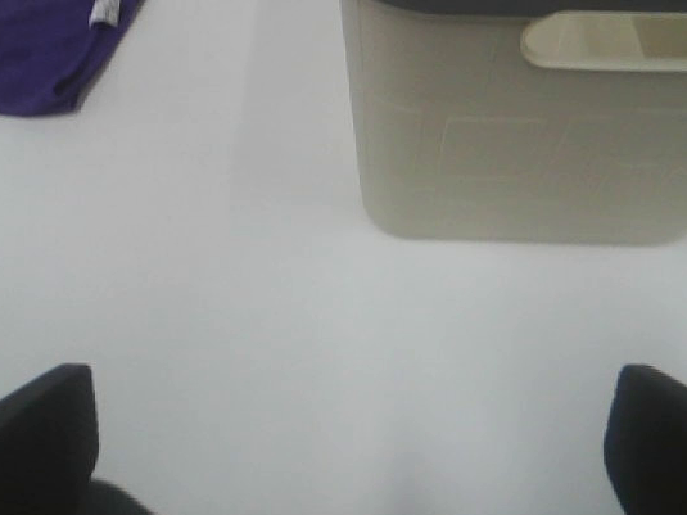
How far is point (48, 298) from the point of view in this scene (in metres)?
0.403

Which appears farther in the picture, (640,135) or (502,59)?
(640,135)

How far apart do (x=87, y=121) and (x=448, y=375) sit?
12.61 inches

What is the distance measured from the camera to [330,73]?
0.505m

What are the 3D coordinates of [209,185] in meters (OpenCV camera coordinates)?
(-0.093, -0.050, 0.448)

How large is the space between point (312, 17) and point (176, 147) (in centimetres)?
17.2

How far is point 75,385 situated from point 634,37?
50.6 cm

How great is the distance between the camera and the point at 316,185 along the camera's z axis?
44.8 cm

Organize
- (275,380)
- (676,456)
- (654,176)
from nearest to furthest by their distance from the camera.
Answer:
(676,456) < (654,176) < (275,380)

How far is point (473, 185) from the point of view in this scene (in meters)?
0.355

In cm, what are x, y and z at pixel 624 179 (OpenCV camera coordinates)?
(15.0, -4.2, 34.3)

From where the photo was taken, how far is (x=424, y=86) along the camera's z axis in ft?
0.932

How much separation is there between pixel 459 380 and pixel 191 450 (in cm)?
15.4

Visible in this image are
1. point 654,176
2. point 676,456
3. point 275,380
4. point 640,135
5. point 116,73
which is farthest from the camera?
point 116,73

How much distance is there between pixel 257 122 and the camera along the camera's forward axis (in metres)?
0.479

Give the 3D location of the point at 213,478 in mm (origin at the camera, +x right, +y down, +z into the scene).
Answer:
(-69, 118, 348)

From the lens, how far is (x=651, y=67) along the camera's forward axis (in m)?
0.262

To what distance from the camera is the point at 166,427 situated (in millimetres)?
362

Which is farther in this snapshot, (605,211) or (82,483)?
(605,211)

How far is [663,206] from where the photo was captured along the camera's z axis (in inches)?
14.49

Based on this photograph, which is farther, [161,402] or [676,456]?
[161,402]

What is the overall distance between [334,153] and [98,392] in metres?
0.221

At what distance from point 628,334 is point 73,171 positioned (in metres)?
0.382
